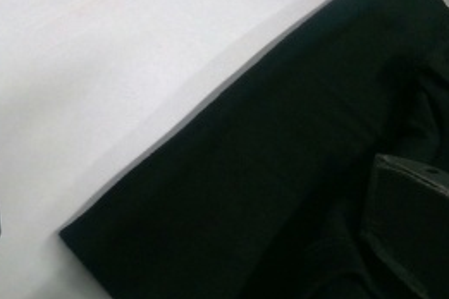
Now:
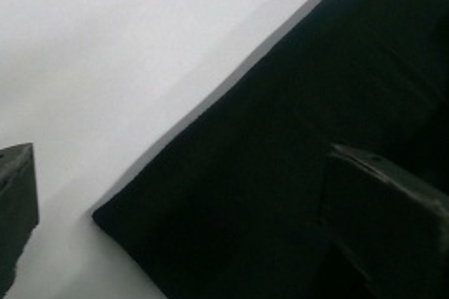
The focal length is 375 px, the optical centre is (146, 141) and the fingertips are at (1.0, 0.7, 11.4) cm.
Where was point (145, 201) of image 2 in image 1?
[103, 223]
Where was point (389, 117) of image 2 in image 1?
[326, 151]
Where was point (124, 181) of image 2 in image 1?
[87, 206]
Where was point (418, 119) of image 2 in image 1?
[354, 152]
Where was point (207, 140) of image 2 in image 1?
[157, 173]
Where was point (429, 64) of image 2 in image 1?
[370, 103]
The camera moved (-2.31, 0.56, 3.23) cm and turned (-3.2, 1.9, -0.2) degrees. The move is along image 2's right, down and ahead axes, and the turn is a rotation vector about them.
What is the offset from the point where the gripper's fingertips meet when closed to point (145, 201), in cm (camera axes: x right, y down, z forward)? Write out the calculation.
Same point in image 1: (103, 223)
Lens distortion: small
With the camera's turn undone = (103, 223) rotated by (3.2, -1.9, 0.2) degrees = (91, 201)
Disparity in x = 91 - 145 = -54 px
Pixels from centre = 91 - 146 = -55 px
Depth = (focal length * move right - pixels from centre * move ahead) / disparity = (375 * (-2.31) - (-55) * 3.23) / (-54) = (-866.25 - (-177.65)) / (-54) = -688.6 / (-54) = 12.8 cm
Right of the camera = (x - centre x) * depth / focal length = (145 - 146) * 12.8 / 375 = 0.0 cm
Down from the camera = (y - centre y) * depth / focal length = (201 - 141) * 12.8 / 375 = 2.0 cm
Offset = (right, down, depth) - fingertips = (0.0, 2.0, 12.8) - (1.0, 0.7, 11.4) = (-1.0, 1.3, 1.4) cm
If I closed now, would that point be between the fingertips? maybe
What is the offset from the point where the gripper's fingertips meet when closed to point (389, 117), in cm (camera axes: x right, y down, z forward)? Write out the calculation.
Same point in image 1: (326, 151)
Lens distortion: small
With the camera's turn undone = (326, 151) rotated by (3.2, -1.9, 0.2) degrees = (311, 131)
Disparity in x = 311 - 389 = -78 px
Pixels from centre = 311 - 146 = 165 px
Depth = (focal length * move right - pixels from centre * move ahead) / disparity = (375 * (-2.31) - 165 * 3.23) / (-78) = (-866.25 - 532.95) / (-78) = -1399.2 / (-78) = 17.9 cm
Right of the camera = (x - centre x) * depth / focal length = (389 - 146) * 17.9 / 375 = 11.6 cm
Down from the camera = (y - centre y) * depth / focal length = (117 - 141) * 17.9 / 375 = -1.1 cm
Offset = (right, down, depth) - fingertips = (11.6, -1.1, 17.9) - (1.0, 0.7, 11.4) = (10.6, -1.8, 6.5) cm
If I closed now, would that point be between the fingertips? no
